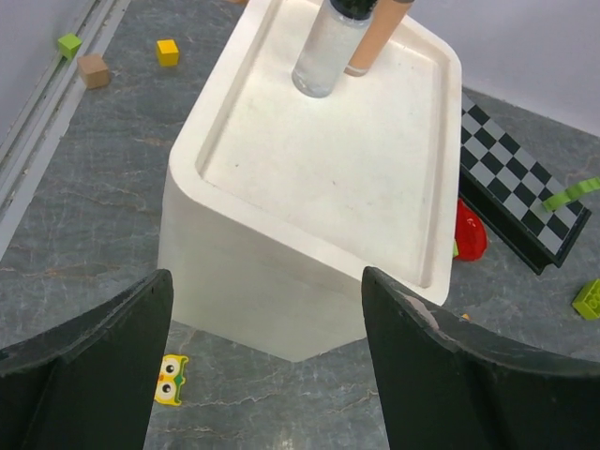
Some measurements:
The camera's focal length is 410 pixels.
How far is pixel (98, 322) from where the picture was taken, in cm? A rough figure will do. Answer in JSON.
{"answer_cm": 9}

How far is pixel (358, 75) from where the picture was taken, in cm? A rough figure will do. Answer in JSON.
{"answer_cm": 34}

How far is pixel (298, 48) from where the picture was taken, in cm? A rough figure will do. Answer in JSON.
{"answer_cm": 34}

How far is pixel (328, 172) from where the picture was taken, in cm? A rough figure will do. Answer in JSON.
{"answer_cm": 29}

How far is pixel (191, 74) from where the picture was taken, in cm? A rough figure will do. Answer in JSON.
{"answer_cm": 60}

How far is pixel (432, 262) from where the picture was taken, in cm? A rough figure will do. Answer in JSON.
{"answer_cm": 28}

